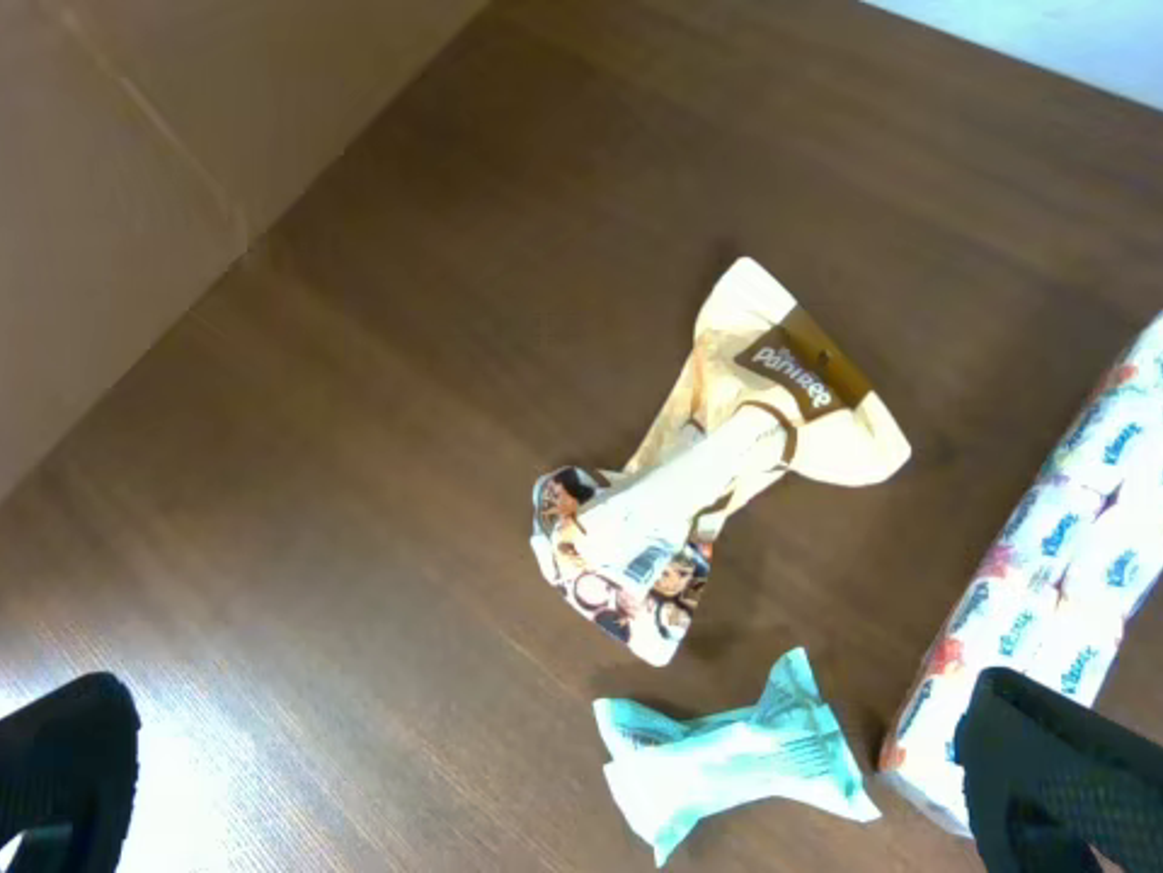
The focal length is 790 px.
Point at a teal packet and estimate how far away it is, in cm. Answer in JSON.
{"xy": [691, 767], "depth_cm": 37.0}
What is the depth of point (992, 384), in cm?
46.1
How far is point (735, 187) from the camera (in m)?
0.544
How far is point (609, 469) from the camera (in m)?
0.478
